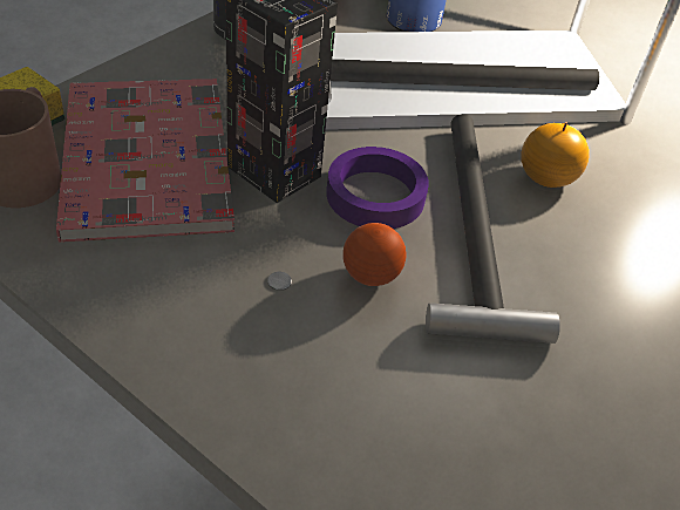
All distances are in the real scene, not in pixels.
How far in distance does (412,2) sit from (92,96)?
419mm

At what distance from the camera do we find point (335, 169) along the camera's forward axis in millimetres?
815

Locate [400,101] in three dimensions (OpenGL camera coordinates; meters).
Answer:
(0.068, 0.174, -0.924)

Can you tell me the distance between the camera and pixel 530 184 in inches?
34.04

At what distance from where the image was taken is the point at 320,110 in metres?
0.774

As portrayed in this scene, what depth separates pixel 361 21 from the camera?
1.076 metres

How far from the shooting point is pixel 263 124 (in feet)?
2.487

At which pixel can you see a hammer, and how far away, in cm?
(483, 264), 73.7 cm

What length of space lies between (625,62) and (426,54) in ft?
0.880

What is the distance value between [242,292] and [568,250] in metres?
0.321

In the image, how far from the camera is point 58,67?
2.002m

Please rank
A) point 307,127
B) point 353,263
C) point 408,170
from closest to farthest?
point 353,263
point 307,127
point 408,170

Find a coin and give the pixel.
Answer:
[279,280]

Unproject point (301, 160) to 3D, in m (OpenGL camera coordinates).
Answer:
(-0.038, 0.093, -0.797)

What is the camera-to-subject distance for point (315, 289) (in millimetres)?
731

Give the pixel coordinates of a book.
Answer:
(143, 161)

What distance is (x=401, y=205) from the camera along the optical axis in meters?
0.785

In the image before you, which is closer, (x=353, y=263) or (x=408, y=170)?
(x=353, y=263)

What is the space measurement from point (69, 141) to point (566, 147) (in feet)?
1.652

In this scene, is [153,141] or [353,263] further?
[153,141]
